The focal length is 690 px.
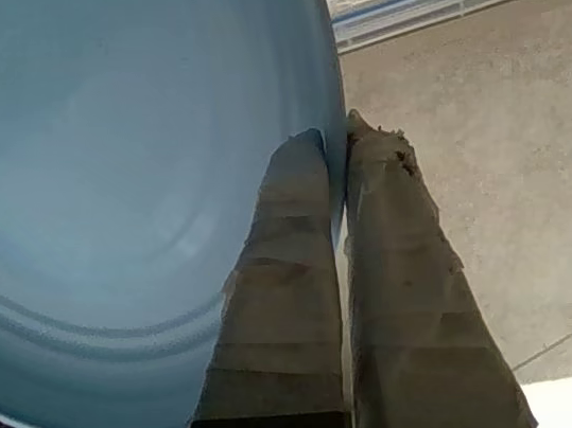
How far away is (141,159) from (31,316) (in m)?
0.067

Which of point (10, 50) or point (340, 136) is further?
point (10, 50)

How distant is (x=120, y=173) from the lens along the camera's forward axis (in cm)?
18.5

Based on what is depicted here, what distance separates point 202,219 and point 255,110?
0.036 metres

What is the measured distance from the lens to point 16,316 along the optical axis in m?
0.209

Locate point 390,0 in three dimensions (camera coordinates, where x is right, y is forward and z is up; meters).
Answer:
(0.050, 0.327, 0.104)

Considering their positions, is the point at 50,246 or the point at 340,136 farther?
the point at 50,246

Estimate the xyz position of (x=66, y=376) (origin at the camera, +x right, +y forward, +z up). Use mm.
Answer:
(-66, 204, -49)

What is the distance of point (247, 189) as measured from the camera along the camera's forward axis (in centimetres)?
17.0

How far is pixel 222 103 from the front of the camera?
0.164 meters

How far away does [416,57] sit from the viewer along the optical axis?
0.613 m

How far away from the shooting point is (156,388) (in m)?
0.192

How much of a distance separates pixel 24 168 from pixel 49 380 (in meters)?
0.064

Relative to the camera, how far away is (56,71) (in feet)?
0.585

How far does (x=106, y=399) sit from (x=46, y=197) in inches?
2.41

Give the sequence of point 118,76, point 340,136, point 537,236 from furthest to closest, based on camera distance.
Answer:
point 537,236
point 118,76
point 340,136

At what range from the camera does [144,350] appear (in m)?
0.197

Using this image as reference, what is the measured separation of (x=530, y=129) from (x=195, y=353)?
0.490 meters

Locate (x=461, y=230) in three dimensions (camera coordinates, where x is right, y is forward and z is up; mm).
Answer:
(164, 641, -15)

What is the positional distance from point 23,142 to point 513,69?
0.496 m

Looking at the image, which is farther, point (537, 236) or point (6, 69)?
point (537, 236)

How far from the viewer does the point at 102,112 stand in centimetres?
17.9

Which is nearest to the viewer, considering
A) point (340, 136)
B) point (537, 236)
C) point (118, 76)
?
point (340, 136)
